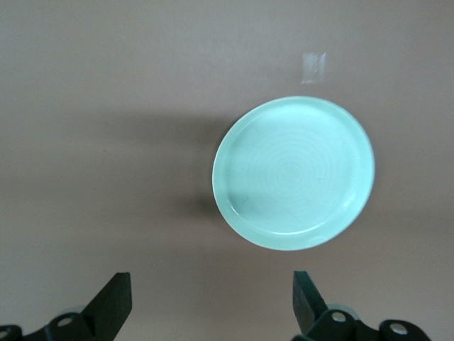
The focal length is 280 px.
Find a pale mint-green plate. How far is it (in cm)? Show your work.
Pixel: (294, 165)
Opposite edges: (213, 173), (373, 173)
Size in pixels = 373 - 213 = 160 px
Physical size ≈ 18.5 cm
Distance from the camera = focal length * physical size / size in pixels = 280 * 18.5 / 160 = 32.4 cm
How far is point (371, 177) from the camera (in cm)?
31.6
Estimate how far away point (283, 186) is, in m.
0.333
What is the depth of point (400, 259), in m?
0.366
